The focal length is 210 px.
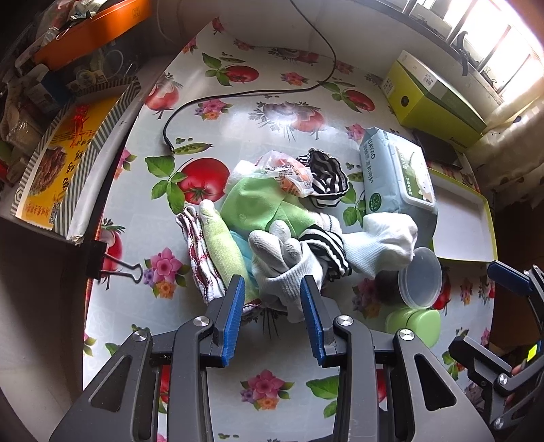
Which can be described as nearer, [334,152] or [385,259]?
[385,259]

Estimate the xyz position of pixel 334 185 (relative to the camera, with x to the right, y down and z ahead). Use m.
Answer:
(0.073, -0.049, 0.230)

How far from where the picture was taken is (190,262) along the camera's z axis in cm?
21.7

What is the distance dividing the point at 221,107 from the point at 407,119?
1.210ft

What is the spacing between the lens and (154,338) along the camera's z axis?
0.228 ft

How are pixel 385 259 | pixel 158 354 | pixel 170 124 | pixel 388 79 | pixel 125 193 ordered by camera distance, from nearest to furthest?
pixel 158 354, pixel 385 259, pixel 125 193, pixel 170 124, pixel 388 79

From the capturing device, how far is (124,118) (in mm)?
273

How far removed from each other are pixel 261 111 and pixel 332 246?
9.56 inches

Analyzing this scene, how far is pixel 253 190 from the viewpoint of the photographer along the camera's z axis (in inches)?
7.76

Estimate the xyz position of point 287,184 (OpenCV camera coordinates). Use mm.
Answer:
(15, -41, 191)

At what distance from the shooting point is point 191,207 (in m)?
0.189

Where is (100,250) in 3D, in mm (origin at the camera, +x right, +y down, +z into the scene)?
(-219, 29, 202)

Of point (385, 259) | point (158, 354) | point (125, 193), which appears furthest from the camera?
point (125, 193)

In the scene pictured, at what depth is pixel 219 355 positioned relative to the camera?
0.065 m

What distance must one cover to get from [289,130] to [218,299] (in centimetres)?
26.5

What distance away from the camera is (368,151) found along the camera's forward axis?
255 millimetres

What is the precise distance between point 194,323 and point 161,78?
1.164 ft

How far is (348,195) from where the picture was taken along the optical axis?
265mm

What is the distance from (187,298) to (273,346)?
0.107 metres

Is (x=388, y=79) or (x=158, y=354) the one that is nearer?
(x=158, y=354)

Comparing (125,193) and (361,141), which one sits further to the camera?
(361,141)

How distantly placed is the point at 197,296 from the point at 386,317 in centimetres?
23.2

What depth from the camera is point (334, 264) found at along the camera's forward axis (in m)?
0.173
